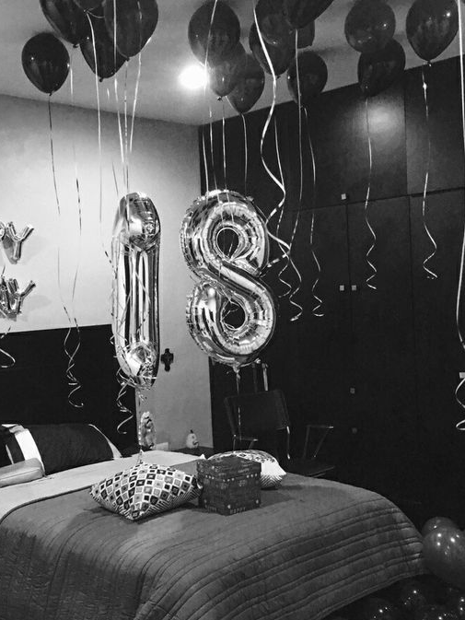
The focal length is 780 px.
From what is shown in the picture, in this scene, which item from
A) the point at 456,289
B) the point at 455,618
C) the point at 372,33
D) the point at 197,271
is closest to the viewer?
the point at 197,271

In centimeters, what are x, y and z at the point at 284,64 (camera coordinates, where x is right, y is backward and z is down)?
(23, -351, -108)

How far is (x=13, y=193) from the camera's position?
174 inches

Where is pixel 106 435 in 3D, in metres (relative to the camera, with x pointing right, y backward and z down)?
(-0.76, -4.71, 0.76)

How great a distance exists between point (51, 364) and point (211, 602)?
2.27 meters

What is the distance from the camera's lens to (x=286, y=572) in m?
2.78

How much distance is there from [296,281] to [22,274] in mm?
1709

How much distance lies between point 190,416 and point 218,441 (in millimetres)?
291

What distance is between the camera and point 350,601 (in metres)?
2.91

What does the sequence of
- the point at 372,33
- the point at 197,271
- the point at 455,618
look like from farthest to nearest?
the point at 372,33
the point at 455,618
the point at 197,271

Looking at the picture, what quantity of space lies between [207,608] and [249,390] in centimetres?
274

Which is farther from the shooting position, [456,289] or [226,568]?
[456,289]

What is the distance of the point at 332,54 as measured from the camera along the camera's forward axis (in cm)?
409

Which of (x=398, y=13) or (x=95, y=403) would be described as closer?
(x=398, y=13)

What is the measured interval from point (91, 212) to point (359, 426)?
211cm

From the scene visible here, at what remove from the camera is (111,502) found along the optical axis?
121 inches

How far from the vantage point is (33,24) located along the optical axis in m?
3.39

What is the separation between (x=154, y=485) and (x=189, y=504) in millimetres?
237

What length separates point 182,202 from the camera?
541 cm

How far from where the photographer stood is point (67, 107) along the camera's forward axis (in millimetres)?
4743

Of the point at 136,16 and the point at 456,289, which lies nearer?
the point at 136,16

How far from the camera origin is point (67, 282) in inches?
186

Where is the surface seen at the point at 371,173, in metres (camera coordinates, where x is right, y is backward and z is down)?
(0.83, -4.73, -0.81)
